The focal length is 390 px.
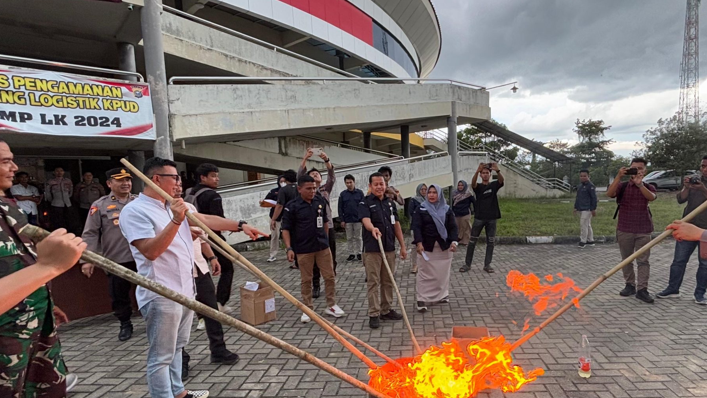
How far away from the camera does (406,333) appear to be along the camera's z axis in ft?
16.9

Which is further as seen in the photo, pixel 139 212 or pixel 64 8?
pixel 64 8

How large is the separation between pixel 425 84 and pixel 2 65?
13625 millimetres

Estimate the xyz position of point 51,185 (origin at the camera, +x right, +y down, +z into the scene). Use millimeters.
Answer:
(-6990, -271, 10478)

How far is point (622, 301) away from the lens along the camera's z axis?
5.74 meters

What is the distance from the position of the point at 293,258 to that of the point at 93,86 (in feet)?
18.9

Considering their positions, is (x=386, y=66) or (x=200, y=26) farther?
(x=386, y=66)

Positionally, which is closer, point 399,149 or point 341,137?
point 341,137

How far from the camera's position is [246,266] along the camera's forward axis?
10.4ft

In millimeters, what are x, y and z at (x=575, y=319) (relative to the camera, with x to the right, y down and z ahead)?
(3229, 1754, 5137)

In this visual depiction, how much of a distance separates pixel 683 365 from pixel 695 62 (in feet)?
179

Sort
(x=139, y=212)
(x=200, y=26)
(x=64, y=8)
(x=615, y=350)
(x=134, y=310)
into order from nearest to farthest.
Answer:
(x=139, y=212), (x=615, y=350), (x=134, y=310), (x=64, y=8), (x=200, y=26)

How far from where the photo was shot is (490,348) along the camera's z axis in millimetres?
2928

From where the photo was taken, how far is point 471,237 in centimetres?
813

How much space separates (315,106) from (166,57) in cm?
429

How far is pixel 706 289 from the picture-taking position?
559cm

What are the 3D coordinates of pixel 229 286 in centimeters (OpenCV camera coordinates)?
(-180, 134, 616)

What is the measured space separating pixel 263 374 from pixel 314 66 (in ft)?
44.6

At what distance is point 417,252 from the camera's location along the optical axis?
20.8 feet

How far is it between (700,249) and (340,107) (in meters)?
12.9

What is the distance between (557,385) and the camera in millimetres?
3507

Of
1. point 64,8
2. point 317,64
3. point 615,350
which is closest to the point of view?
point 615,350

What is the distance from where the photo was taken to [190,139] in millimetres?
11019
